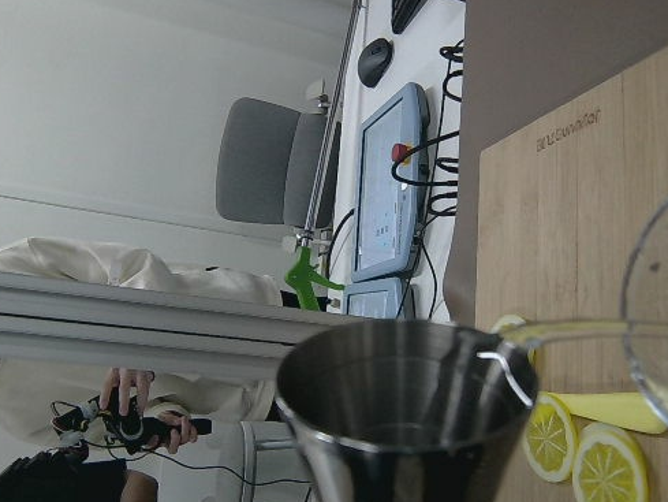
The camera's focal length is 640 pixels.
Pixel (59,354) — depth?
approximately 18.9 inches
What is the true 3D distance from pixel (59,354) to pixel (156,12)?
approximately 91.9 inches
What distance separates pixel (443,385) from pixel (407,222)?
approximately 29.6 inches
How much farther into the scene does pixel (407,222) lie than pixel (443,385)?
approximately 29.3 inches
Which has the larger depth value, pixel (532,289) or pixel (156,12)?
pixel (156,12)
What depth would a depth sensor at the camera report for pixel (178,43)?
approximately 100.7 inches
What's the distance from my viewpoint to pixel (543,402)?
approximately 17.1 inches
